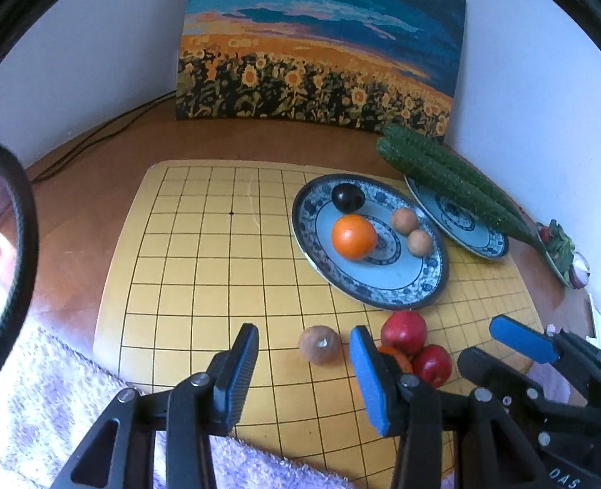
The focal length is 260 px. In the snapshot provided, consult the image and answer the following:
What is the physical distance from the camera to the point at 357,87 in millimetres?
347

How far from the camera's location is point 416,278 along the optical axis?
0.655 feet

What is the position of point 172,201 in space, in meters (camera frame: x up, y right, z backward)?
(0.039, -0.112, -0.201)

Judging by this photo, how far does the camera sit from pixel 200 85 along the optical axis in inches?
11.23

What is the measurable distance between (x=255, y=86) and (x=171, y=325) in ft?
1.065

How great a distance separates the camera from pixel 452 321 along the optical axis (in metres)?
0.185

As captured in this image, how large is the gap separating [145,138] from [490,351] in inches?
17.80

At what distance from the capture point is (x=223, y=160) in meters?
0.250

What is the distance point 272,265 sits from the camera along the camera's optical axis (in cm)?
18.3

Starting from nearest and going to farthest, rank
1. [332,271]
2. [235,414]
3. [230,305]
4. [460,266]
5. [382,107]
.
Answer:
[235,414], [230,305], [332,271], [460,266], [382,107]

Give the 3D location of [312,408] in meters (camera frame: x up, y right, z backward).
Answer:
(-0.094, 0.007, -0.125)

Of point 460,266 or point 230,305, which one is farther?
point 460,266

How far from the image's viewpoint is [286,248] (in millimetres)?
195

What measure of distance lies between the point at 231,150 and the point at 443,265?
25.2 centimetres

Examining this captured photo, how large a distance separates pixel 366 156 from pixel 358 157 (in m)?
0.014

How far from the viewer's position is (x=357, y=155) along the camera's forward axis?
1.082ft

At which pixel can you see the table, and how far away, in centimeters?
(105,156), 23.3 centimeters

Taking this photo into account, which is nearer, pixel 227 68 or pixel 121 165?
pixel 121 165

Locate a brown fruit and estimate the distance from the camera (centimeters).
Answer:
[320, 344], 13.1 centimeters
